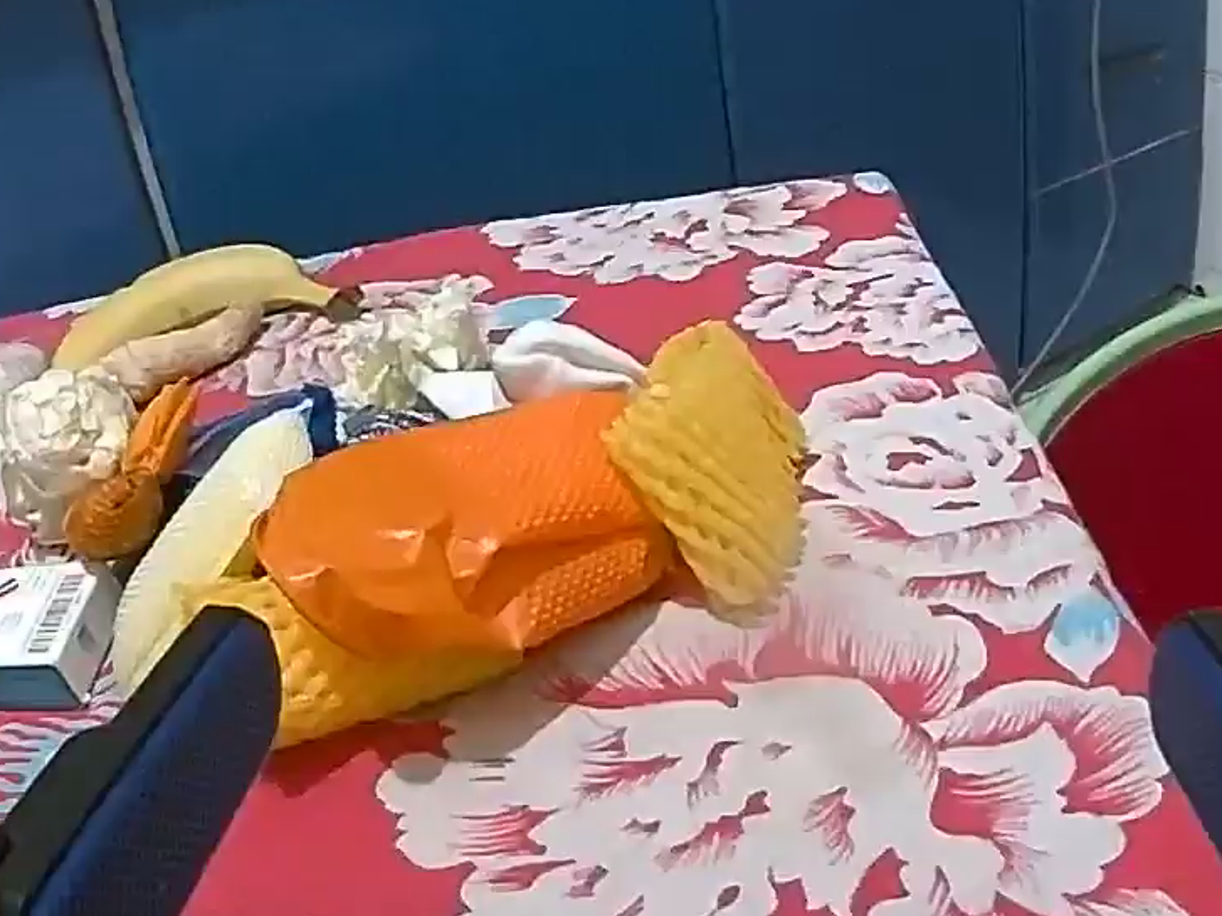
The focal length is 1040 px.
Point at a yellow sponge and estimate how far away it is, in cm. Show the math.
Pixel: (708, 446)
Edge pixels: (650, 362), (794, 565)
Span in the image = √((794 - 650)² + (565 - 362)²) = 249 px
Actual span ≈ 6.8 cm
Depth = focal length · actual span / span in the image = 1040 · 6.8 / 249 = 28.4 cm
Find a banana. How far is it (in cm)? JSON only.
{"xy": [194, 286], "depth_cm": 46.7}
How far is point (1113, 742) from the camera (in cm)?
21.4
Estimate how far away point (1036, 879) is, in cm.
18.6
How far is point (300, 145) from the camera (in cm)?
68.8
